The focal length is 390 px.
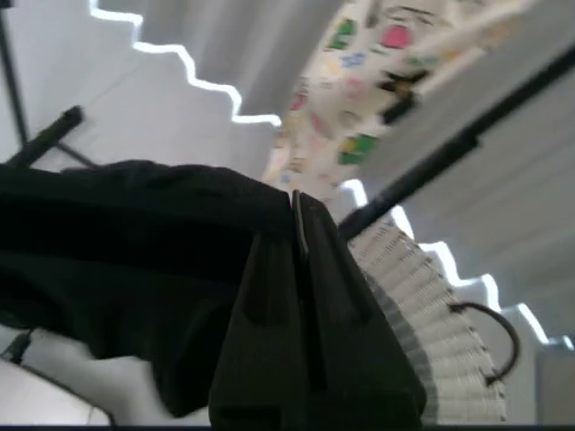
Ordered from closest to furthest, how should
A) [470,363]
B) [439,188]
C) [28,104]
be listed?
[470,363], [28,104], [439,188]

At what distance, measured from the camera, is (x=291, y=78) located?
1.206 m

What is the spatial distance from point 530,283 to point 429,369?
793mm

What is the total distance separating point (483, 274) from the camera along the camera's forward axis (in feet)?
4.790

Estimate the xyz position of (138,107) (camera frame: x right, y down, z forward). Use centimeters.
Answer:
(-45.9, -33.3, 115.6)

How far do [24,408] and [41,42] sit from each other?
104.3 centimetres

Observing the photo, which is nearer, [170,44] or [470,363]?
[470,363]

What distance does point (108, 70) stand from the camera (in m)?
1.164

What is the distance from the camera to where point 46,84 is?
105.1 centimetres

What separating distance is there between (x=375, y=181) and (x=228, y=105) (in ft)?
1.844

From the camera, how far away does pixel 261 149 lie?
130.4cm

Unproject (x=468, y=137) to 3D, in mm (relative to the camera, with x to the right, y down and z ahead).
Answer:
(215, -94, 481)

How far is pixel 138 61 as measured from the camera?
122.8 cm

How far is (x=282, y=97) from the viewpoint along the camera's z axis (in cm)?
126.6

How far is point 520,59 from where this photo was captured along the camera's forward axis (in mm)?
921

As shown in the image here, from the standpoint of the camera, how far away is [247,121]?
1327mm

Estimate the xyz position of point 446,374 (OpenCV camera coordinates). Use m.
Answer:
(0.309, 0.312, 0.786)

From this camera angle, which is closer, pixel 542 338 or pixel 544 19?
pixel 544 19

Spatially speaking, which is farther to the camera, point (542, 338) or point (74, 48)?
point (542, 338)

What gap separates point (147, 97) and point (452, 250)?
3.830 ft

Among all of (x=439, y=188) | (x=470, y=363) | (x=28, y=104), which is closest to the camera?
(x=470, y=363)

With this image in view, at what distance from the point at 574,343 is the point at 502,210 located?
0.604m

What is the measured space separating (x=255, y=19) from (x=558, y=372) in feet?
4.987
